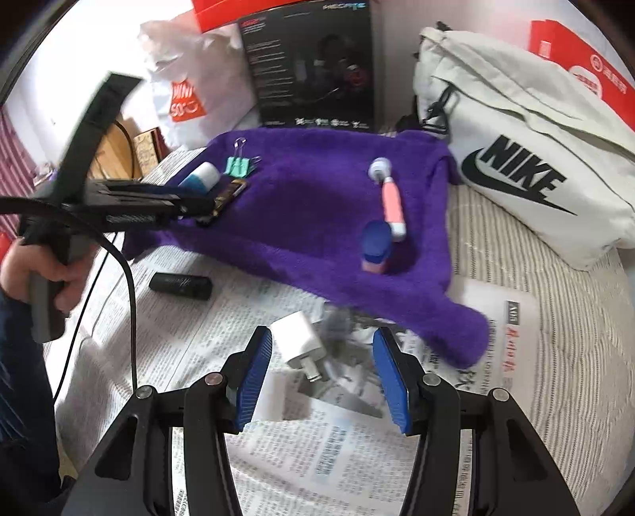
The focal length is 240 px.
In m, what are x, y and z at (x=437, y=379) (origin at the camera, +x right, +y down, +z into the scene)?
(0.041, 0.039, 0.074)

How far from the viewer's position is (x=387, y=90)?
1.103 feet

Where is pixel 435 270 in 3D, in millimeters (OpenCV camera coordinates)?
(74, 0, 149)

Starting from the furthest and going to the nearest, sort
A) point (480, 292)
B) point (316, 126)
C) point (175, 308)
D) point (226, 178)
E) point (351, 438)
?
point (316, 126) → point (226, 178) → point (175, 308) → point (480, 292) → point (351, 438)

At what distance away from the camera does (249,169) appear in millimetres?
293

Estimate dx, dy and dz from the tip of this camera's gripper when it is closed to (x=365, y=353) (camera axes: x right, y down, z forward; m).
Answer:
(0.028, 0.021, 0.033)

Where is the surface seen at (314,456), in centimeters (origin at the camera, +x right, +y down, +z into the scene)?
(-0.5, 11.7, 12.1)

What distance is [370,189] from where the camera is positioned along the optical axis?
25.2cm

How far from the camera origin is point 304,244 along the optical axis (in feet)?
0.714

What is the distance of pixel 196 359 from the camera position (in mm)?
168

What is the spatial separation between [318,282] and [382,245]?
0.051 metres

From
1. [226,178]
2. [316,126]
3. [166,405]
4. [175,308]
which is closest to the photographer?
[166,405]

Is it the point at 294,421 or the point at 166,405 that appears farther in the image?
the point at 294,421

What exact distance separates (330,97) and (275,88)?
0.096 meters

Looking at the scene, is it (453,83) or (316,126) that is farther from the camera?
(316,126)

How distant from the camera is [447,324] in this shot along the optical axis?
13.6cm

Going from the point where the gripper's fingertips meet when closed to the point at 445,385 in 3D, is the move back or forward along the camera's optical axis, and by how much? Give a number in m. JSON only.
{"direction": "back", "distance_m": 0.059}

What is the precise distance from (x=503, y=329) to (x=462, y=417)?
0.416 feet

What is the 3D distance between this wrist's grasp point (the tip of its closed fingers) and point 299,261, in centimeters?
5.9

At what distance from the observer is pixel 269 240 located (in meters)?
0.226

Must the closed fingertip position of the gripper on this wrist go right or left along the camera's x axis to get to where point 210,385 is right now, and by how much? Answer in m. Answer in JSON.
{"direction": "left", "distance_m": 0.040}

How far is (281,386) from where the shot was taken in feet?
0.504

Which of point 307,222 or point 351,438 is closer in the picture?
point 351,438

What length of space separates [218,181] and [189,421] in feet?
1.028

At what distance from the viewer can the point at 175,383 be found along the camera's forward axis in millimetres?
155

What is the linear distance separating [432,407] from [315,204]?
0.220m

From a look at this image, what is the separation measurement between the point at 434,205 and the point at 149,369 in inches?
11.56
